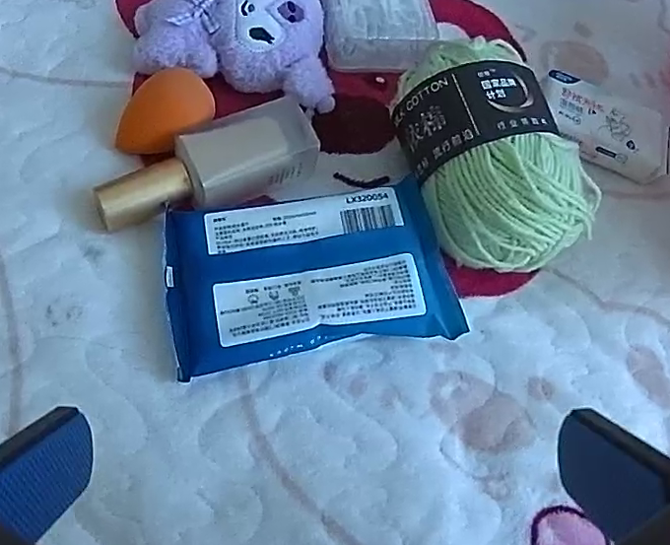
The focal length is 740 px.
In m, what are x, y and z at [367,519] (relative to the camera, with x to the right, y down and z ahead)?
(0.013, 0.101, 0.288)

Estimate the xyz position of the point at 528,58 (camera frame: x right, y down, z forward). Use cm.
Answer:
(11.9, -13.1, 42.8)

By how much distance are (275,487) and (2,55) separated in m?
0.277

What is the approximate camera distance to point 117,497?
10.84 inches

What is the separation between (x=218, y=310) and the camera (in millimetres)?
311

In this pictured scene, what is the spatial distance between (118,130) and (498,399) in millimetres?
223

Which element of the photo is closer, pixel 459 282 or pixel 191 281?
pixel 191 281

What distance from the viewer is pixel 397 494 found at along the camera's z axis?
0.296m

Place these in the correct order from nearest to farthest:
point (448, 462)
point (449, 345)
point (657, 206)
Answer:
point (448, 462)
point (449, 345)
point (657, 206)

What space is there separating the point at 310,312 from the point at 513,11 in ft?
0.854

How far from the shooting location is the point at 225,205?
0.347m

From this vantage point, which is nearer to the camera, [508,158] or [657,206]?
[508,158]

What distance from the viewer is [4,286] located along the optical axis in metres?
0.311

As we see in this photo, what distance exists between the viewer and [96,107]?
366 mm

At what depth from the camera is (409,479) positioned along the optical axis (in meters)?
0.300

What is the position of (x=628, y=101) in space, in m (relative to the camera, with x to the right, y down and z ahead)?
(0.184, -0.106, 0.426)

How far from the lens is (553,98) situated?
0.396 meters

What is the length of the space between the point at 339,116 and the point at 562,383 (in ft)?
0.587

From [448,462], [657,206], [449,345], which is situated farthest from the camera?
[657,206]

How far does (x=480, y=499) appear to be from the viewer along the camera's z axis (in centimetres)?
30.2

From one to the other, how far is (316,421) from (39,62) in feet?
0.810

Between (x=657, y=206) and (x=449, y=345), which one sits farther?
(x=657, y=206)

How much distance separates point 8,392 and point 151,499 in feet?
0.250
